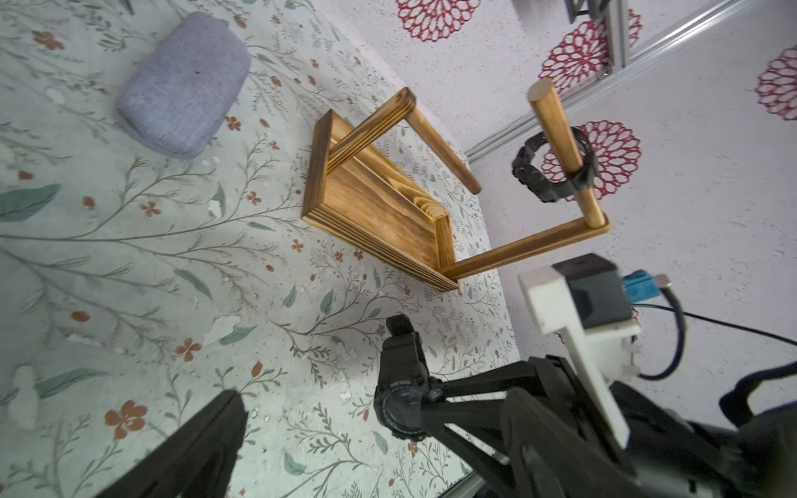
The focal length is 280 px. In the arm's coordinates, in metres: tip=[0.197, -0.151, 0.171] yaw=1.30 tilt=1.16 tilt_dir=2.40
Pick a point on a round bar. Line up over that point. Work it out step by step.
Round bar: pixel (543, 99)
Spot straight below the gripper: (209, 405)
Gap right in the image ≈ 0.112 m
Gap up in the image ≈ 0.196 m
Image right, in the arm's axes = (cos(yaw), sin(yaw)) = (cos(1.30), sin(1.30)) = (0.267, 0.964)
Image up, in the arm's axes = (-sin(yaw), cos(yaw)) = (-0.964, 0.267)
Move = gap right · image right + gap up · image up = 0.112 · (0.267, 0.964) + 0.196 · (-0.964, 0.267) = (-0.159, 0.160) m
Goal = tip + move = (0.197, -0.151) + (-0.159, 0.160) = (0.038, 0.009) m
Distance to move = √((-0.159)² + 0.160²) = 0.226 m
Lined up to begin with (within 0.02 m)? 0.226 ≥ 0.02, so no
